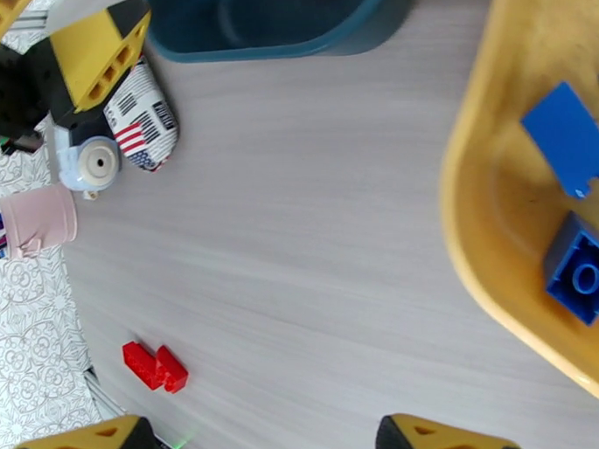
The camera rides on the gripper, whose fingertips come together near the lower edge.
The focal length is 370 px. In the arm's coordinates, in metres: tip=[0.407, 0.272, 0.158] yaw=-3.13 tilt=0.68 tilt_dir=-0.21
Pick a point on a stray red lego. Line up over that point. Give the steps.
Stray red lego: pixel (155, 368)
Going straight down, the gripper lands at: (431, 273)
Gap right in the picture ≈ -0.283 m
Gap up in the picture ≈ -0.188 m
Picture right, in the arm's axes = (cos(yaw), sin(yaw)) = (cos(-3.13), sin(-3.13)) = (-1.000, -0.012)
Picture up, in the arm's axes = (-sin(yaw), cos(yaw)) = (0.012, -1.000)
Move = gap right · picture right + gap up · picture up = -0.283 · (-1.000, -0.012) + (-0.188) · (0.012, -1.000) = (0.281, 0.191) m
New position = tip + move = (0.407, 0.272) + (0.281, 0.191) = (0.688, 0.463) m
Length of the move = √(0.281² + 0.191²) = 0.340 m
Already lined up (within 0.02 m)? 0.340 ≥ 0.02, so no
